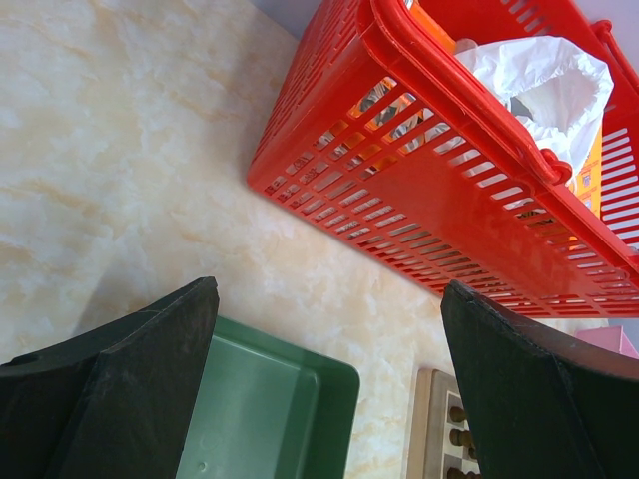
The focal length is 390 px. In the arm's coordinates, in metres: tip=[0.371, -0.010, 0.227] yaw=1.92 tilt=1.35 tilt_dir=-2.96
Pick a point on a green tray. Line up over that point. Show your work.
Green tray: at (274, 411)
Going straight down, the gripper lands at: (170, 353)
Error right in the image ≈ 0.095 m
Error up in the image ≈ -0.040 m
Image right, in the arm's axes = (cos(yaw), sin(yaw)) = (cos(1.92), sin(1.92)) = (-0.342, 0.940)
Image up, in the arm's axes = (-sin(yaw), cos(yaw)) = (-0.940, -0.342)
Move = error right * image right + error up * image up = 0.095 * (-0.342, 0.940) + (-0.040) * (-0.940, -0.342) = (0.005, 0.103) m
New position = tip + move = (0.371, -0.010) + (0.005, 0.103) = (0.376, 0.093) m
Length of the move = sqrt(0.005^2 + 0.103^2) = 0.103 m
Lined up already (within 0.02 m)? 0.103 >= 0.02, so no
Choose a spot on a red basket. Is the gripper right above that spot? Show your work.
Red basket: at (504, 230)
Going straight down, the gripper lands at: (170, 353)
Error right in the image ≈ 0.206 m
Error up in the image ≈ 0.098 m
Image right, in the arm's axes = (cos(yaw), sin(yaw)) = (cos(1.92), sin(1.92)) = (-0.342, 0.940)
Image up, in the arm's axes = (-sin(yaw), cos(yaw)) = (-0.940, -0.342)
Move = error right * image right + error up * image up = 0.206 * (-0.342, 0.940) + 0.098 * (-0.940, -0.342) = (-0.163, 0.160) m
New position = tip + move = (0.371, -0.010) + (-0.163, 0.160) = (0.208, 0.150) m
Length of the move = sqrt((-0.163)^2 + 0.160^2) = 0.228 m
Lined up (within 0.02 m)? 0.228 >= 0.02, so no
